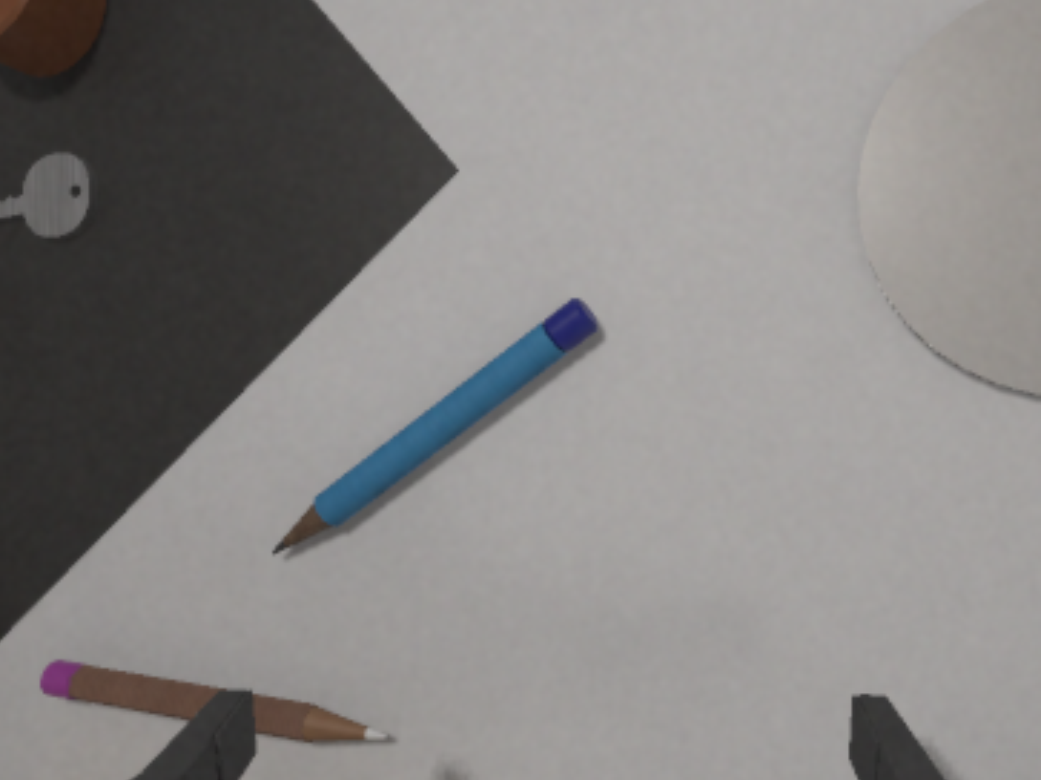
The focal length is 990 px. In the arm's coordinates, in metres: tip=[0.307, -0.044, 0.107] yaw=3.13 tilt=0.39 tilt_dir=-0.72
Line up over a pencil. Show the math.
Pencil: at (190, 698)
Spot straight below the gripper: (642, 656)
Error right in the picture ≈ -0.121 m
Error up in the picture ≈ -0.018 m
Picture right, in the arm's axes = (cos(yaw), sin(yaw)) = (cos(3.13), sin(3.13)) = (-1.000, 0.012)
Picture up, in the arm's axes = (-sin(yaw), cos(yaw)) = (-0.012, -1.000)
Move = error right × picture right + error up × picture up = -0.121 × (-1.000, 0.012) + (-0.018) × (-0.012, -1.000) = (0.121, 0.017) m
Goal = tip + move = (0.307, -0.044) + (0.121, 0.017) = (0.428, -0.027) m
Distance to move = √(0.121² + 0.017²) = 0.122 m
Lined up before the move (within 0.02 m)? 0.122 ≥ 0.02, so no
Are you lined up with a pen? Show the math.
Pen: at (445, 420)
Spot straight below the gripper: (642, 656)
Error right in the picture ≈ -0.048 m
Error up in the picture ≈ 0.055 m
Picture right, in the arm's axes = (cos(yaw), sin(yaw)) = (cos(3.13), sin(3.13)) = (-1.000, 0.012)
Picture up, in the arm's axes = (-sin(yaw), cos(yaw)) = (-0.012, -1.000)
Move = error right × picture right + error up × picture up = -0.048 × (-1.000, 0.012) + 0.055 × (-0.012, -1.000) = (0.047, -0.056) m
Goal = tip + move = (0.307, -0.044) + (0.047, -0.056) = (0.354, -0.100) m
Distance to move = √(0.047² + (-0.056)²) = 0.073 m
Lined up (within 0.02 m)? 0.073 ≥ 0.02, so no
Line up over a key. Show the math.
Key: at (47, 199)
Spot straight below the gripper: (642, 656)
Error right in the picture ≈ -0.182 m
Error up in the picture ≈ 0.121 m
Picture right, in the arm's axes = (cos(yaw), sin(yaw)) = (cos(3.13), sin(3.13)) = (-1.000, 0.012)
Picture up, in the arm's axes = (-sin(yaw), cos(yaw)) = (-0.012, -1.000)
Move = error right × picture right + error up × picture up = -0.182 × (-1.000, 0.012) + 0.121 × (-0.012, -1.000) = (0.181, -0.123) m
Goal = tip + move = (0.307, -0.044) + (0.181, -0.123) = (0.488, -0.167) m
Distance to move = √(0.181² + (-0.123)²) = 0.219 m
Lined up before the move (within 0.02 m)? 0.219 ≥ 0.02, so no
